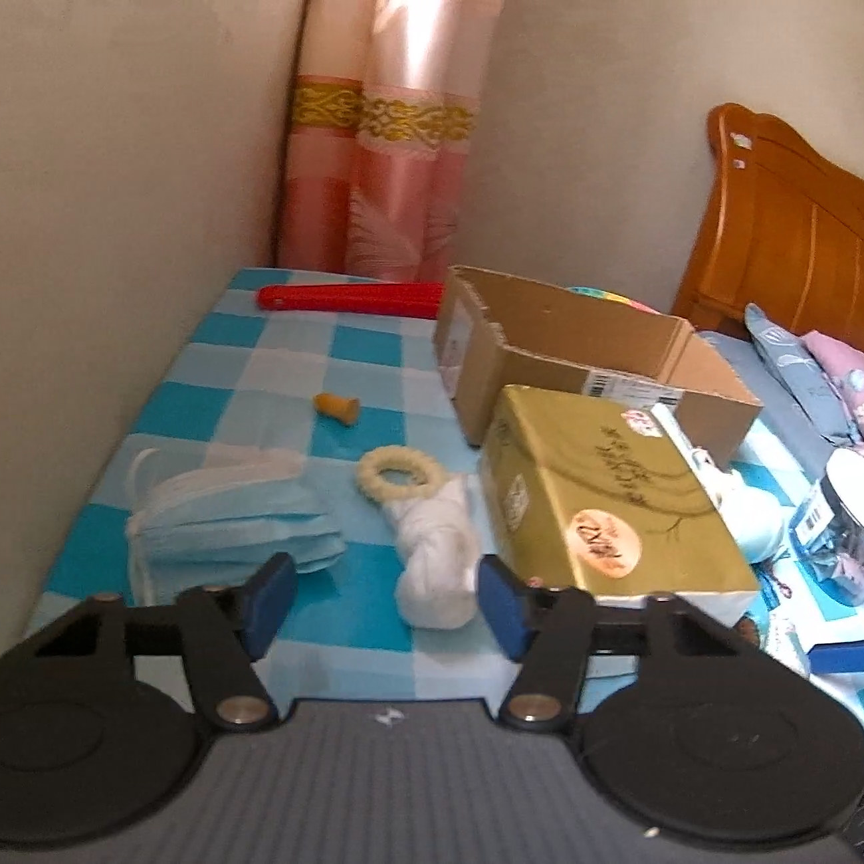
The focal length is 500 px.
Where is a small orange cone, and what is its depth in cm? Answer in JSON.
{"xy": [344, 409], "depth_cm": 28.5}
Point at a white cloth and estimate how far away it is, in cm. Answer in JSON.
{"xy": [436, 541], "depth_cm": 17.7}
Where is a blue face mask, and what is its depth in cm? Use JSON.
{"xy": [207, 526], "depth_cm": 17.6}
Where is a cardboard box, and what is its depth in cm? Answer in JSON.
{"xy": [595, 502], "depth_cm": 17.6}
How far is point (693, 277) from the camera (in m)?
0.973
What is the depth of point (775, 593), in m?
0.226
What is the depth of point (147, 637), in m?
0.080
